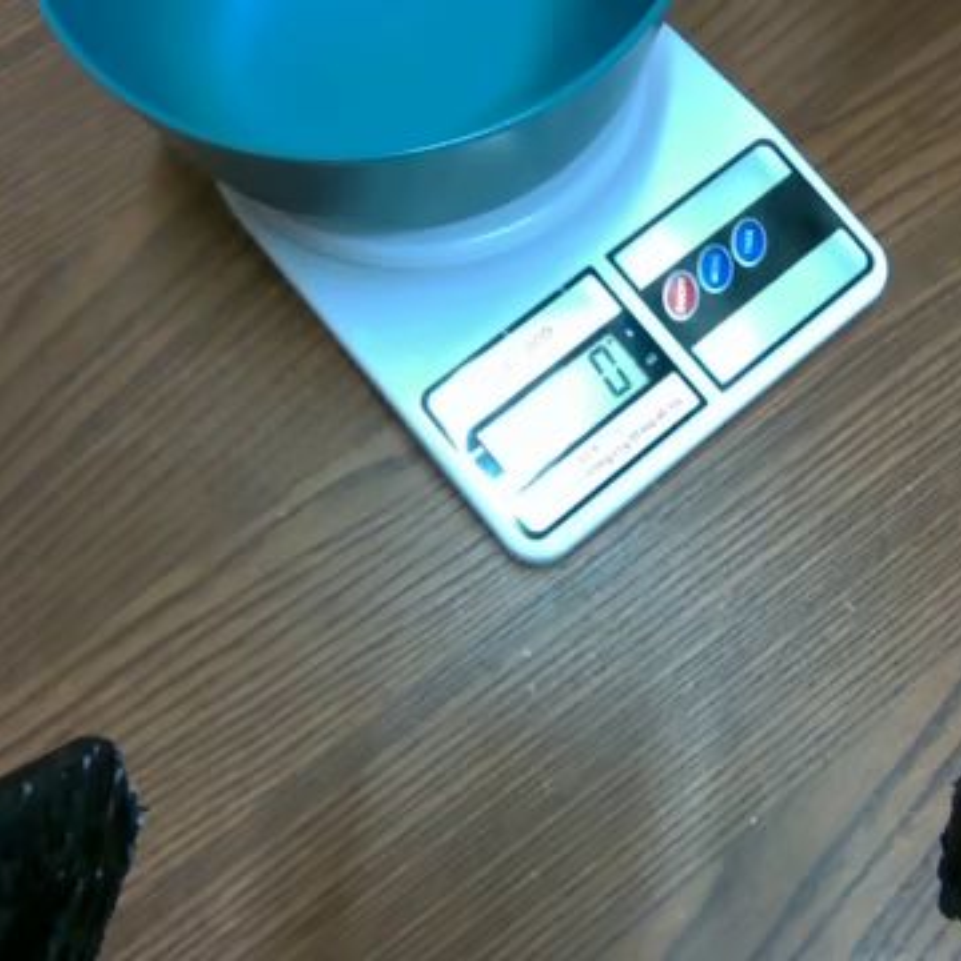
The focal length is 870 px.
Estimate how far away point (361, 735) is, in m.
0.252
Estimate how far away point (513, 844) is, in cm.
24.4
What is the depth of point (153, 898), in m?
0.241
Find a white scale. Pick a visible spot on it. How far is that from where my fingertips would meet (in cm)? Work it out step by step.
Where the fingertips would meet: at (547, 789), depth ≈ 9.5 cm
White scale: at (567, 329), depth ≈ 26.2 cm
Forward = object depth - fingertip depth = 26.2 - 9.5 = 16.7 cm
Right of the fingertips ≈ 0.4 cm
Down from the fingertips ≈ -8.0 cm
Total distance = √(forward² + right² + down²) = √(16.7² + 0.4² + (-8.0)²) = 18.5 cm
